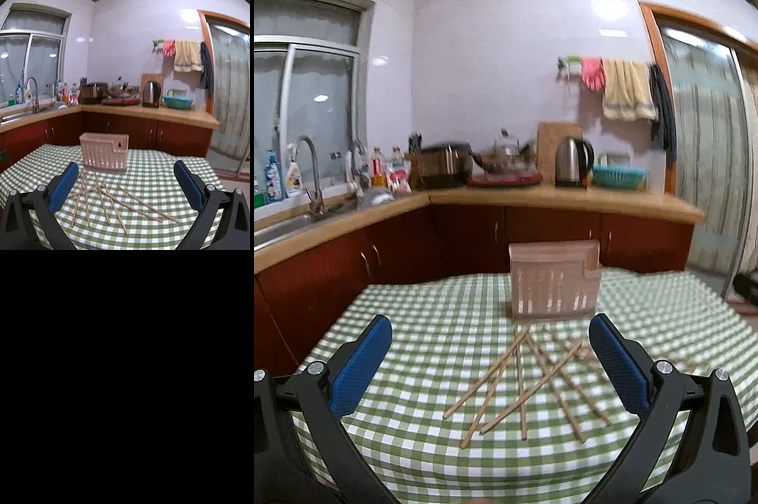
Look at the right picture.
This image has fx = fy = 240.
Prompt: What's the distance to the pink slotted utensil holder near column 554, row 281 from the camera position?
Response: ~43.6 centimetres.

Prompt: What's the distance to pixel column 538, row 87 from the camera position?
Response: ~115.4 centimetres.

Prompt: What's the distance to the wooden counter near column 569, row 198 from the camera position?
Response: ~79.5 centimetres.

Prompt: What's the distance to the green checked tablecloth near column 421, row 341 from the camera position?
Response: ~41.6 centimetres.

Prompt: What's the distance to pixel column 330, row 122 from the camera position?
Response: ~102.7 centimetres.

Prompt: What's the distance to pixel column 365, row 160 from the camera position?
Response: ~108.1 centimetres.

